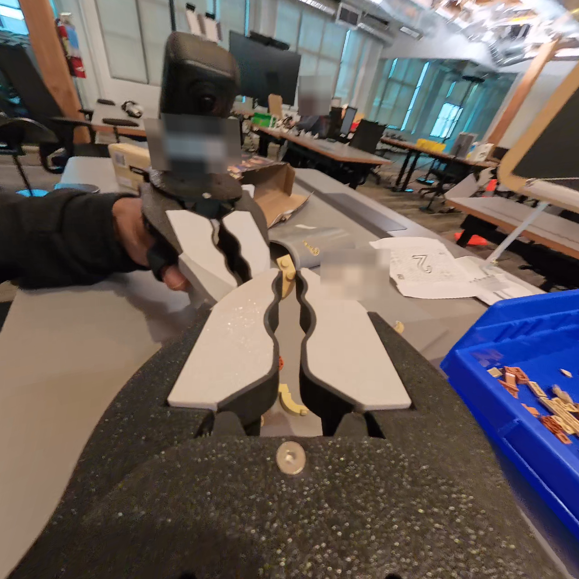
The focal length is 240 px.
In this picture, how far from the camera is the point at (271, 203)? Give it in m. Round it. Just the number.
0.58
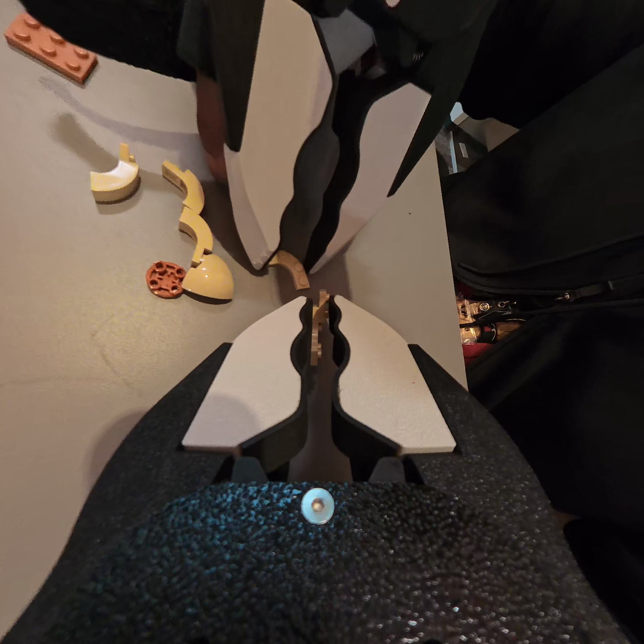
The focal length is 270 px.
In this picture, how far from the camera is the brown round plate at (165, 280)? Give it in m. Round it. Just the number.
0.12
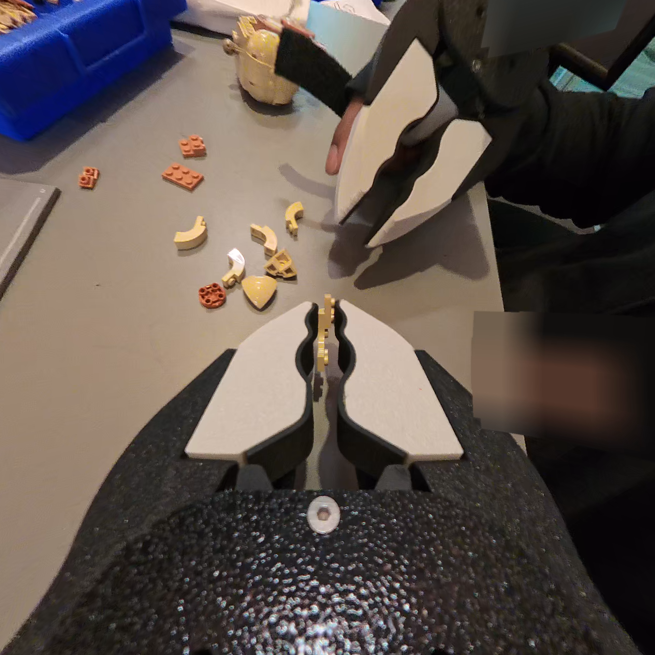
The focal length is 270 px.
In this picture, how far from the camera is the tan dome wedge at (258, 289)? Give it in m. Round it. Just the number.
0.17
